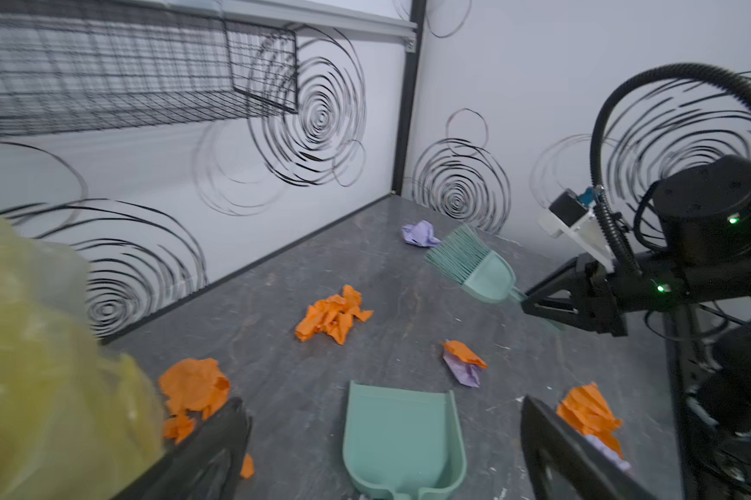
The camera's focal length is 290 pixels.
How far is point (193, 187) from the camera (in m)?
0.499
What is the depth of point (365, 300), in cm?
54.7
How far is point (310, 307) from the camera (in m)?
0.499
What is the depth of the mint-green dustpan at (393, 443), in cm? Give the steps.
True span ≈ 14.4 cm
Endpoints: (343, 438), (464, 450)
Span in the image = √((464 - 343)² + (450 - 438)²) = 122 px
Depth = focal length × true span / span in the image = 290 × 14.4 / 122 = 34.2 cm
